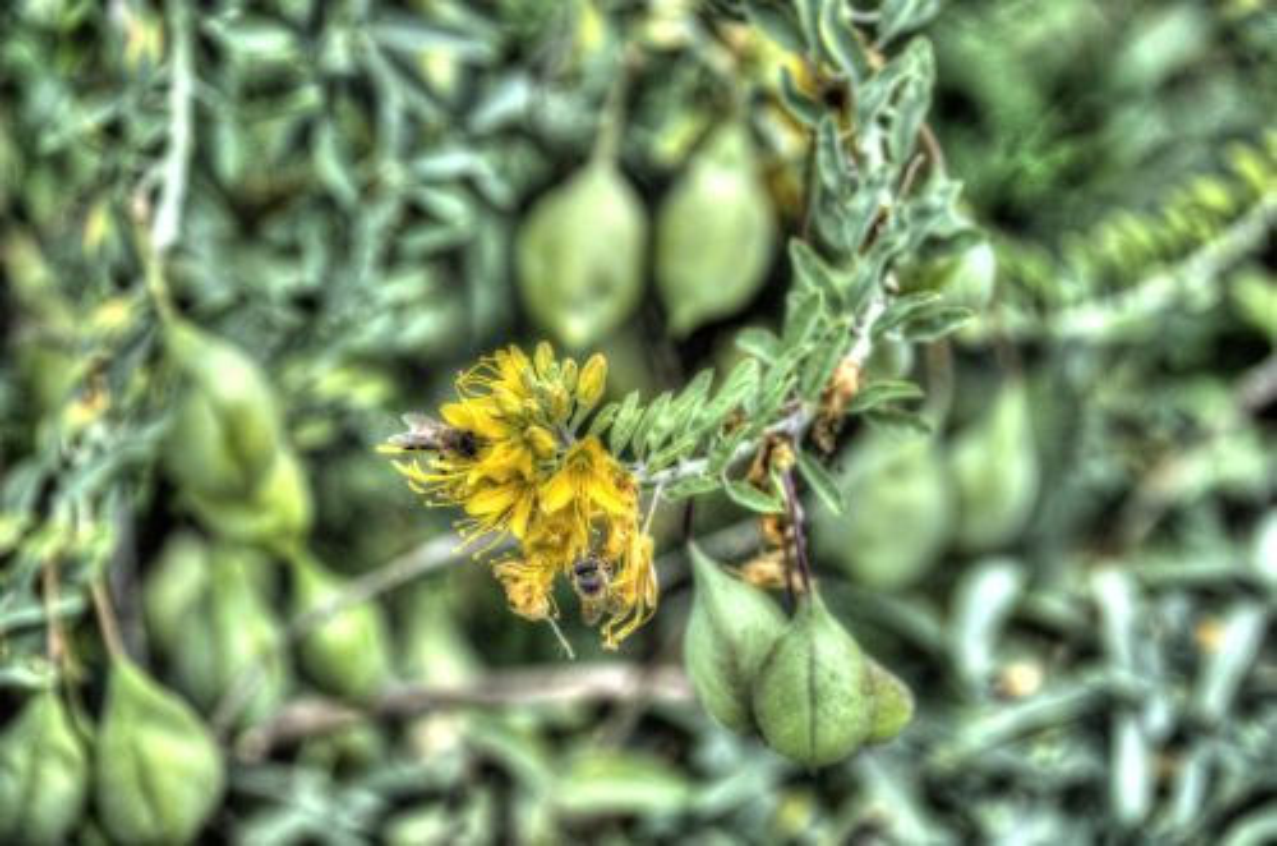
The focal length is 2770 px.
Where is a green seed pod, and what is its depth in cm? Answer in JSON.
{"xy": [713, 233], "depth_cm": 52.1}
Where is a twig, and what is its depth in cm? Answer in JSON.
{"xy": [471, 696], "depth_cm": 55.8}
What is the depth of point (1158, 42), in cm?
60.6
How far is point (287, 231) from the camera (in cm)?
54.1
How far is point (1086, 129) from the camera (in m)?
0.623
